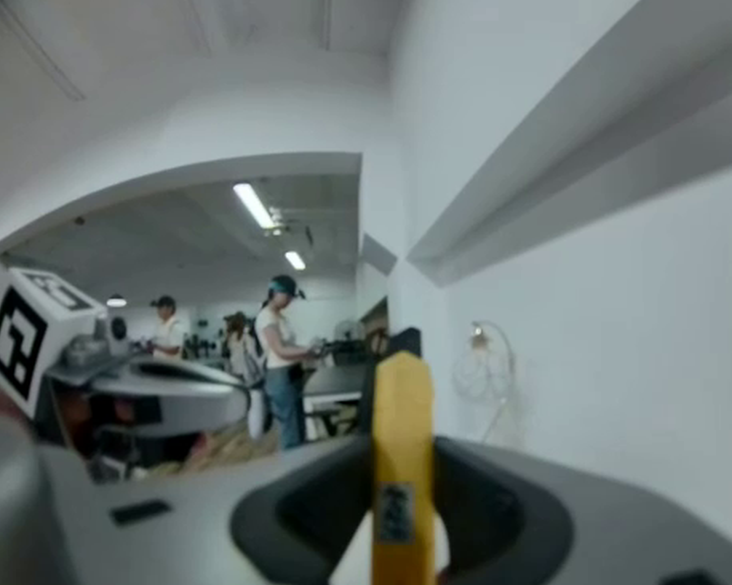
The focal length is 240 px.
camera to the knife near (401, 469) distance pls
about 3.6 inches

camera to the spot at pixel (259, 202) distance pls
about 119.3 inches

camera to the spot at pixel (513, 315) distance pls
about 22.7 inches

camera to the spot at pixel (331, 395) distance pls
about 63.9 inches

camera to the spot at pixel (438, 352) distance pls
about 41.4 inches

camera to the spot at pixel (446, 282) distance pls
about 41.1 inches

